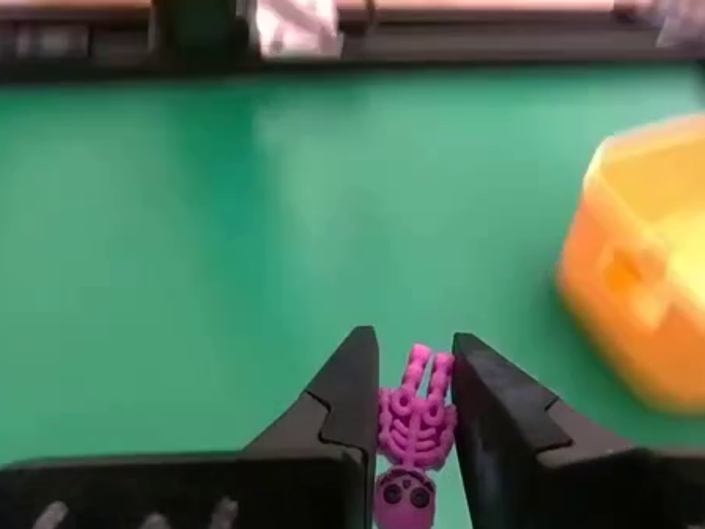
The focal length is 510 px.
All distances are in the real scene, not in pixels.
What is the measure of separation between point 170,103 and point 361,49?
121 mm

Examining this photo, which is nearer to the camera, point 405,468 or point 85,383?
point 405,468

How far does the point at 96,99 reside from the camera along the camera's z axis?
290 millimetres

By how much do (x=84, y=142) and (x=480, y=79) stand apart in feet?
0.79

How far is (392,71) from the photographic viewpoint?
1.090ft

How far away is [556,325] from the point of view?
0.22m

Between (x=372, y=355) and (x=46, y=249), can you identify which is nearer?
(x=372, y=355)

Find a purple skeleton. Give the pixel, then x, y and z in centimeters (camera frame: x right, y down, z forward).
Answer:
[411,441], at (1.1, 3.2, 9.2)

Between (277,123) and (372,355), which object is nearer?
(372,355)

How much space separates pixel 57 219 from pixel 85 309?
0.06 m

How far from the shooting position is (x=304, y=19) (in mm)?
318

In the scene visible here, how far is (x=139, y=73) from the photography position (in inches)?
12.03

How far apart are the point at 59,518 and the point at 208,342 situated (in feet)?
0.55

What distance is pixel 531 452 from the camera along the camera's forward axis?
0.06m

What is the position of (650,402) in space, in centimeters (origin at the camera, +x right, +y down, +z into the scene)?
(11.9, 5.5, 19.9)

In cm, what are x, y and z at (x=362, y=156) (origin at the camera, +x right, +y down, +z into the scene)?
(0.6, -5.8, 27.8)

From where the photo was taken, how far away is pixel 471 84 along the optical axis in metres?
0.33

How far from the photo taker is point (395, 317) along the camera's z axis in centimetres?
21.6
